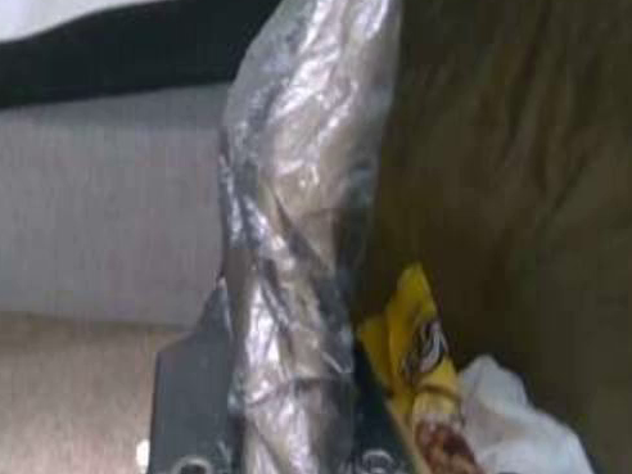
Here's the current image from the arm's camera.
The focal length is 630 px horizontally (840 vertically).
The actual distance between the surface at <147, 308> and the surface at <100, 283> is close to 0.049 m.
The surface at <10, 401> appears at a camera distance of 0.503 m.
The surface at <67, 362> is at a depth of 0.534 m.
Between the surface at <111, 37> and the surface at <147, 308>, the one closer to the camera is the surface at <111, 37>.
